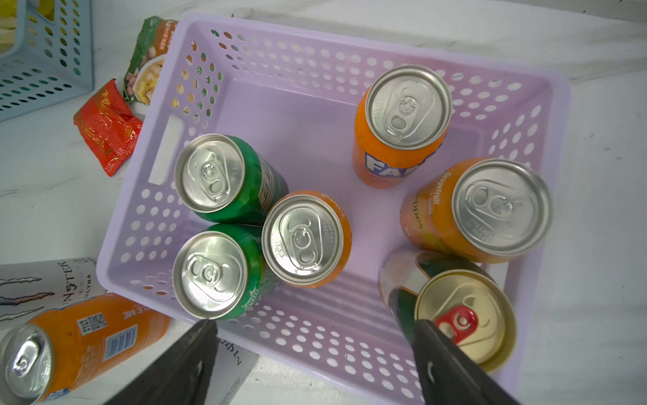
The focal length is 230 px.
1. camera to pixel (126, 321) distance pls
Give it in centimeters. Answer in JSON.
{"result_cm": 21.2}
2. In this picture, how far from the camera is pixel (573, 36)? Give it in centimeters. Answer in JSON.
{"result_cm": 25.2}
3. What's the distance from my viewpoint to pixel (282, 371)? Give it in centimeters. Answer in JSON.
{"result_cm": 25.2}
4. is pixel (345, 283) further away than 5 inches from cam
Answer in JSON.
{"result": true}
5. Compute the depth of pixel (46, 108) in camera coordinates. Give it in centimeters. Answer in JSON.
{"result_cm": 34.5}
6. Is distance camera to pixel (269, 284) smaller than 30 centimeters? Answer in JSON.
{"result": true}
